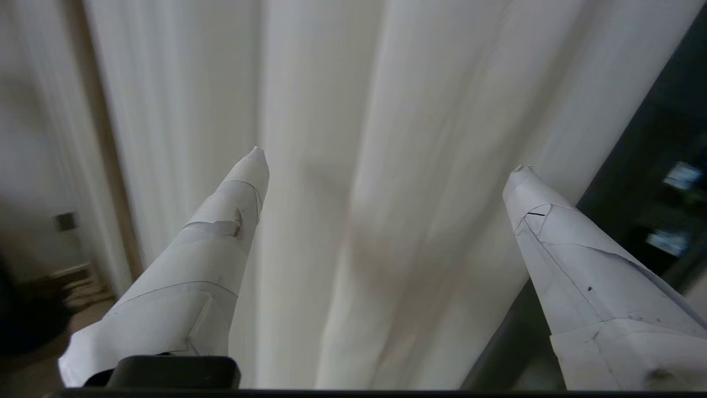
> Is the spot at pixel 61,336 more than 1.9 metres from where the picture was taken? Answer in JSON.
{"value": false}
